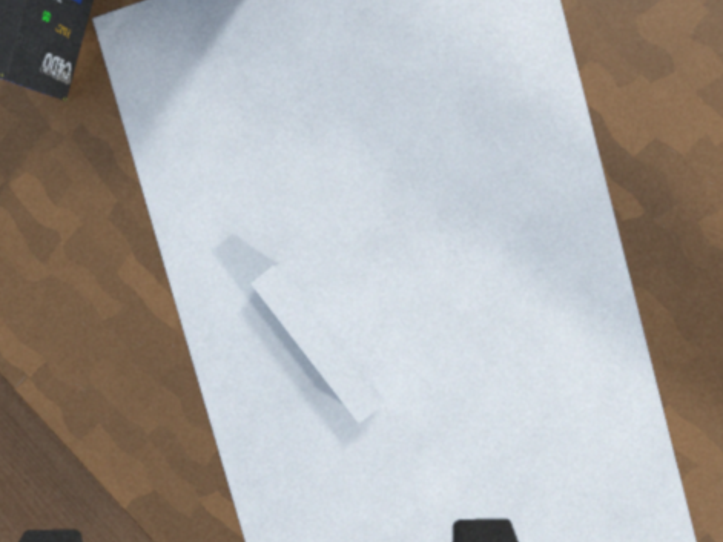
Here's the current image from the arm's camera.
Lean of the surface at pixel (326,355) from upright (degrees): 90
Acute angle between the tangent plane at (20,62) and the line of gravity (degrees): 0
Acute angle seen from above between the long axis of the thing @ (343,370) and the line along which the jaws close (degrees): 53
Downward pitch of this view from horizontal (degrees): 84
